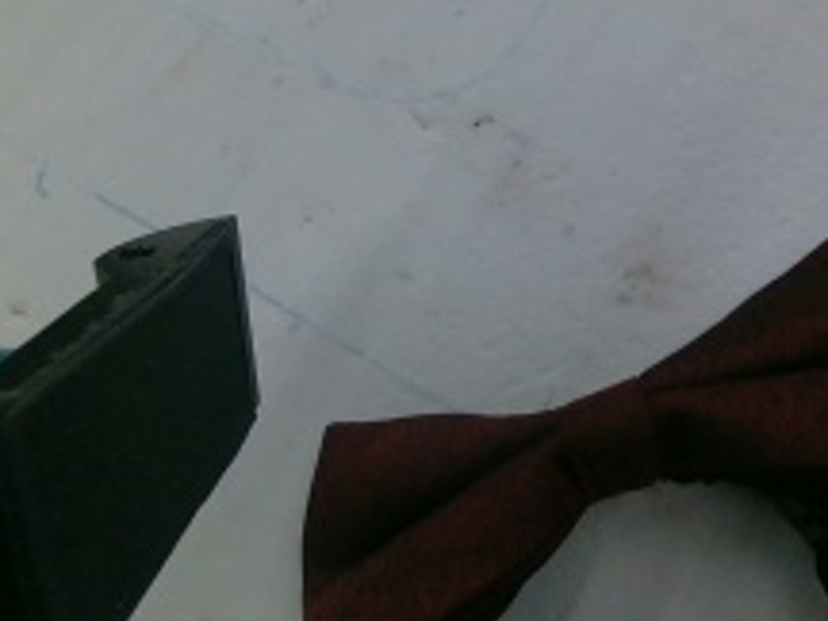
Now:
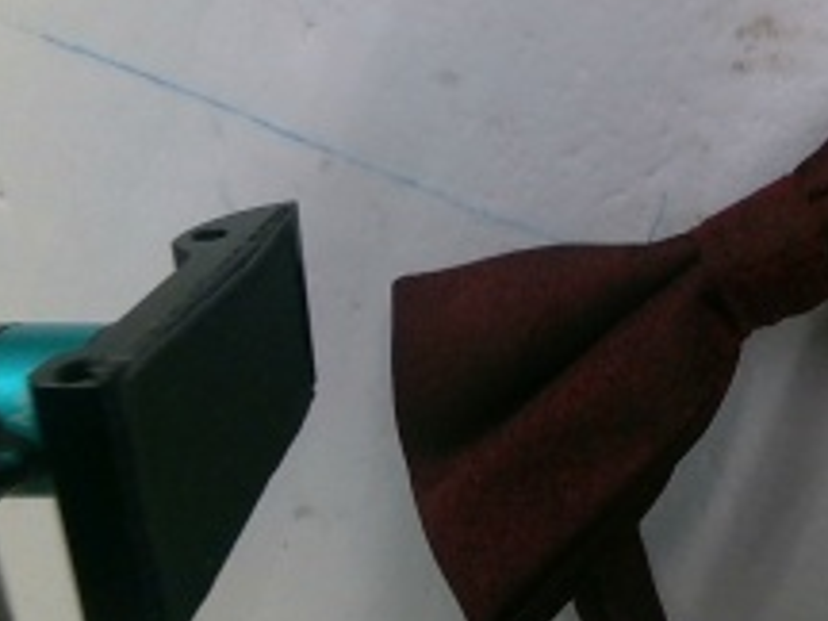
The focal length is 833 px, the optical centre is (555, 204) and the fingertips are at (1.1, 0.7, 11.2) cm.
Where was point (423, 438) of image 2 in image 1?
[320, 555]
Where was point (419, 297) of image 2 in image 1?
[343, 440]
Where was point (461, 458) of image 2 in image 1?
[347, 570]
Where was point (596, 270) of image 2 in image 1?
[481, 430]
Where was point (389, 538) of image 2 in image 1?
out of view
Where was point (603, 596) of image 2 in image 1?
out of view
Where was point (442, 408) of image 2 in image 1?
[341, 532]
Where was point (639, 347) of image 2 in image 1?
[501, 491]
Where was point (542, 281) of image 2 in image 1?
[439, 437]
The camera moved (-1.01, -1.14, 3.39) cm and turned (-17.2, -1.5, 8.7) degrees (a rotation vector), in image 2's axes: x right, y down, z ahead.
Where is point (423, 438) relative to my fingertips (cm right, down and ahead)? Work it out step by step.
Same point in image 1: (320, 555)
Lens distortion: small
Without the rotation = (320, 555) rotated by (17.2, 1.5, -8.7) degrees = (394, 312)
Disparity in y = 312 - 438 = -126 px
Pixels from centre = 312 - 204 = 108 px
Depth = (focal length · move down - pixels from centre · move ahead) / disparity = (833 · (-1.14) - 108 · 3.39) / (-126) = (-949.62 - 366.12) / (-126) = -1315.74 / (-126) = 10.4 cm
Right of the camera = (x - centre x) · depth / focal length = (423 - 555) · 10.4 / 833 = -1.6 cm
Down from the camera = (y - centre y) · depth / focal length = (438 - 204) · 10.4 / 833 = 2.9 cm
Offset = (right, down, depth) - fingertips = (-1.6, 2.9, 10.4) - (1.1, 0.7, 11.2) = (-2.7, 2.2, -0.8) cm
Between the fingers? no
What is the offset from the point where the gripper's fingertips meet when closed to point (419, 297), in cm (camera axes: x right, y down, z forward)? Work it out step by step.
Same point in image 1: (343, 440)
Lens distortion: small
Without the rotation = (343, 440) rotated by (17.2, 1.5, -8.7) degrees = (392, 210)
Disparity in y = 210 - 297 = -87 px
Pixels from centre = 210 - 204 = 6 px
Depth = (focal length · move down - pixels from centre · move ahead) / disparity = (833 · (-1.14) - 6 · 3.39) / (-87) = (-949.62 - 20.34) / (-87) = -969.96 / (-87) = 11.1 cm
Right of the camera = (x - centre x) · depth / focal length = (419 - 555) · 11.1 / 833 = -1.8 cm
Down from the camera = (y - centre y) · depth / focal length = (297 - 204) · 11.1 / 833 = 1.2 cm
Offset = (right, down, depth) - fingertips = (-1.8, 1.2, 11.1) - (1.1, 0.7, 11.2) = (-2.9, 0.5, -0.1) cm
Between the fingers? maybe
